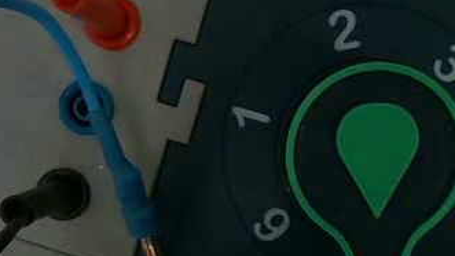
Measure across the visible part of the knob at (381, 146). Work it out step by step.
True size ~ 4.4 cm
Edge pixels: (333, 238), (421, 72)
Apparent size = sqrt((421 - 333)**2 + (238 - 72)**2) = 188 px
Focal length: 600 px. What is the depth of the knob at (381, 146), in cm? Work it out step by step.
Depth = focal length * true size / apparent size = 600 * 4.4 / 188 = 14.0 cm
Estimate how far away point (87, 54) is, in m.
0.150
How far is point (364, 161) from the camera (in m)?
0.134
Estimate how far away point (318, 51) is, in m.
0.150
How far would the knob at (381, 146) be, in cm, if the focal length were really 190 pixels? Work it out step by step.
Depth = focal length * true size / apparent size = 190 * 4.4 / 188 = 4.4 cm
